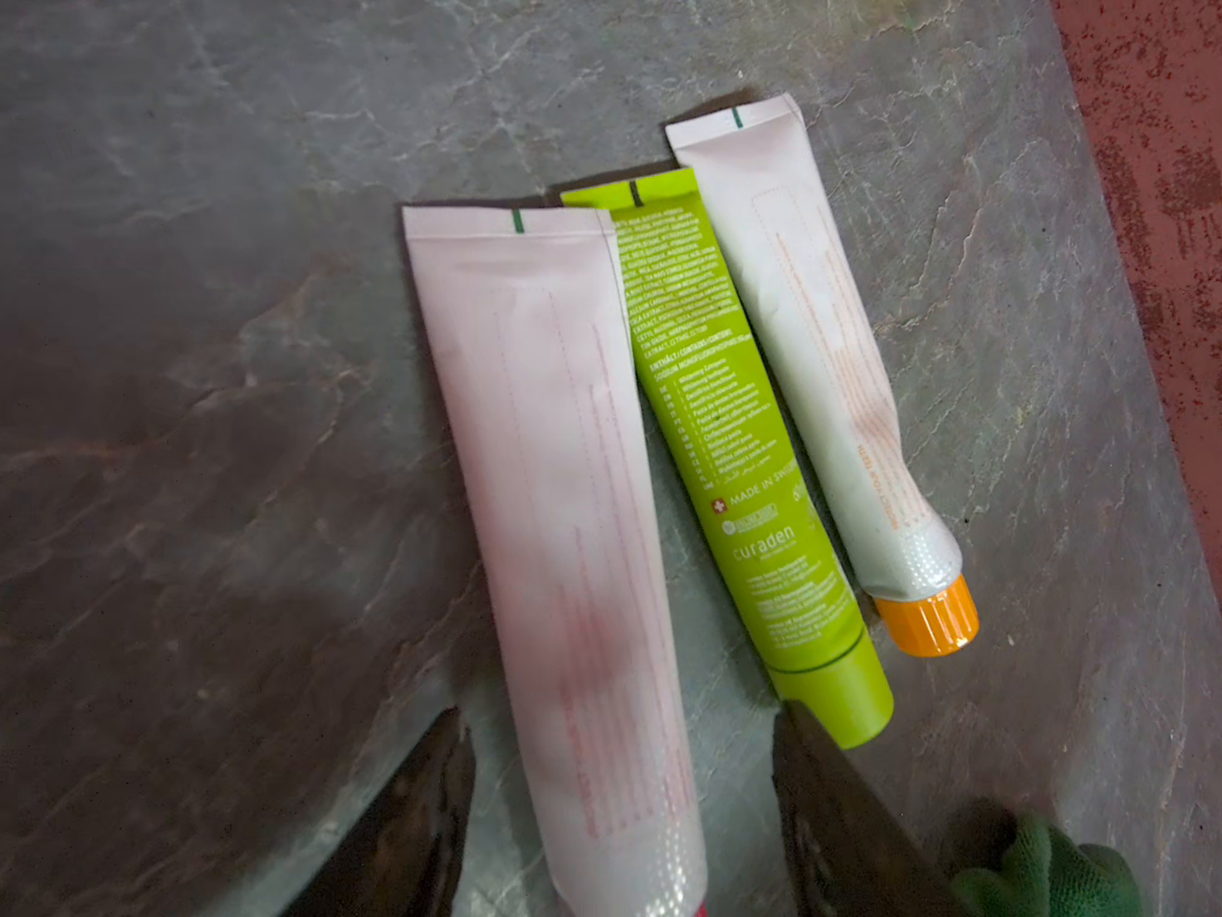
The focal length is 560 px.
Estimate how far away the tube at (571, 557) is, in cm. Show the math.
True span: about 3.8 cm
Endpoints: (487, 572), (658, 542)
Span in the image = sqrt((658 - 487)^2 + (572 - 542)^2) = 174 px
Distance = focal length * true span / span in the image = 560 * 3.8 / 174 = 12.2 cm
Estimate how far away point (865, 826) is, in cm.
6.8
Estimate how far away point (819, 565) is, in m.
0.144
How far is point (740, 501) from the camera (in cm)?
14.2
